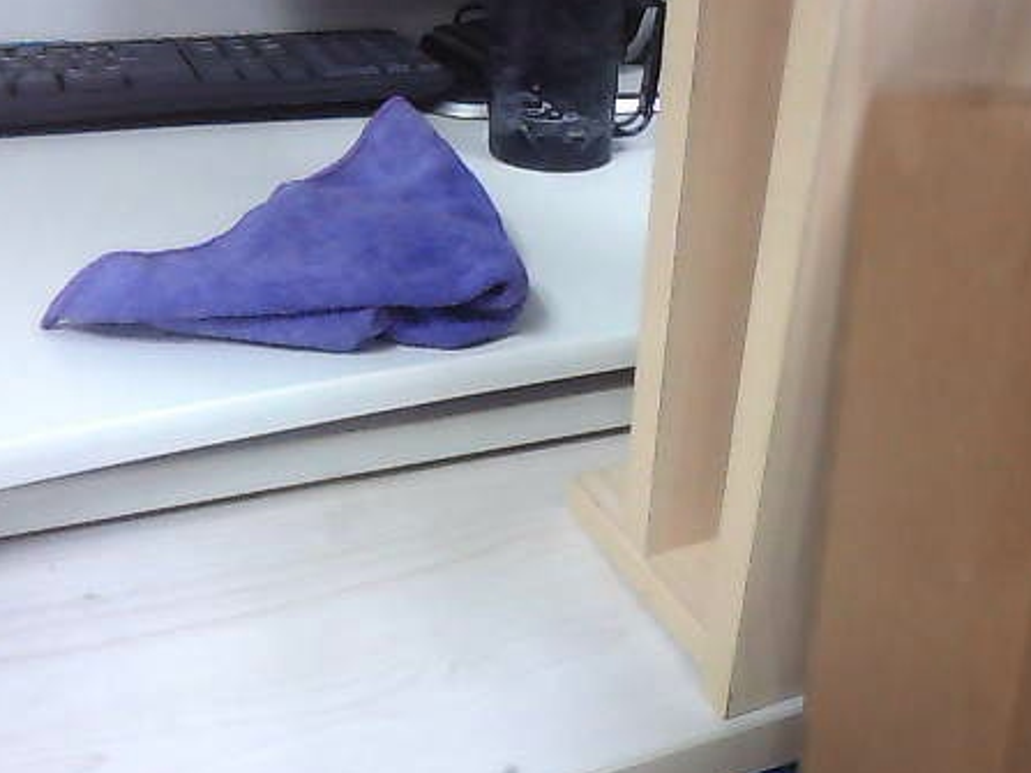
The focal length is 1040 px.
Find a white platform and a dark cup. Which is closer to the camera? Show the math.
White platform: at (169, 739), depth ≈ 30.4 cm
Dark cup: at (559, 19), depth ≈ 55.0 cm
Compare the depths: 30.4 < 55.0
Answer: white platform
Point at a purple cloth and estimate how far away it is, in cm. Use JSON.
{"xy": [379, 248], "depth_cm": 39.2}
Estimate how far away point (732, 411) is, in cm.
34.6
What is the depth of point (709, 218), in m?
0.31
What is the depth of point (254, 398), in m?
0.36
